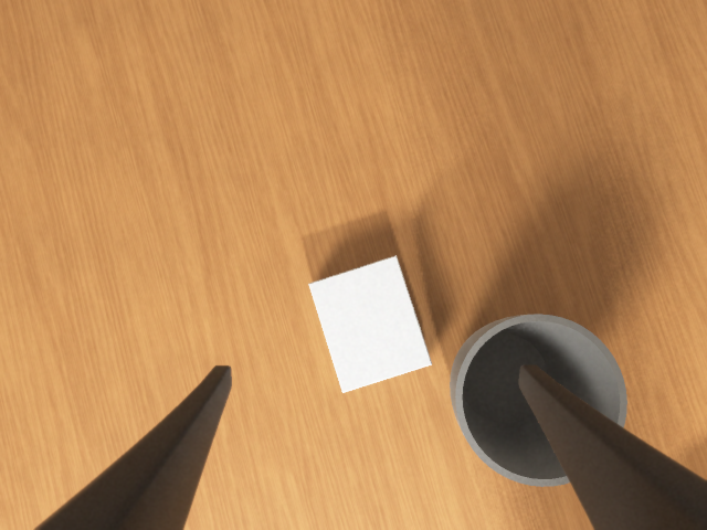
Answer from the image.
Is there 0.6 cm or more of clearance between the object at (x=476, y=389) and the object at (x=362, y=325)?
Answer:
Yep
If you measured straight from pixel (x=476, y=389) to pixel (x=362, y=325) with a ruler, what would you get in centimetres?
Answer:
9.4 cm
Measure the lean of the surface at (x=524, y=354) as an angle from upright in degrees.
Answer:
90°
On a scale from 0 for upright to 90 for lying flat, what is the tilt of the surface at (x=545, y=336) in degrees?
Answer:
11°
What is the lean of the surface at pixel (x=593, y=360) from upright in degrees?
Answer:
4°
